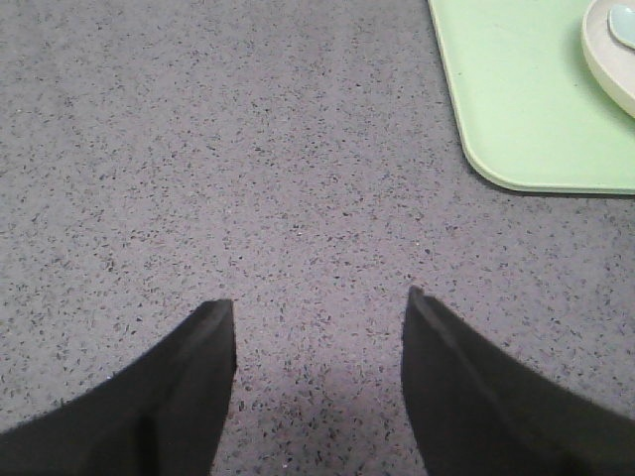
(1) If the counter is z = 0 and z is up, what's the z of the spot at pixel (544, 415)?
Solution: 17.1 cm
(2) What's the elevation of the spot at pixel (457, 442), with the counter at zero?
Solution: 15.0 cm
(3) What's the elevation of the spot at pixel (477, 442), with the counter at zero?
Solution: 15.8 cm
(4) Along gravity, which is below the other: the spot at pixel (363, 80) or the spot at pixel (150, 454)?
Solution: The spot at pixel (363, 80)
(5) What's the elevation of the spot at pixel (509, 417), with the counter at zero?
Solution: 16.9 cm
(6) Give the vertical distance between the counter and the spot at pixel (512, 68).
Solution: 0.0 cm
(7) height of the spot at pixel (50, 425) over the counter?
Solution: 16.7 cm
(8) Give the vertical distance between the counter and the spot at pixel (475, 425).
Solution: 15.8 cm
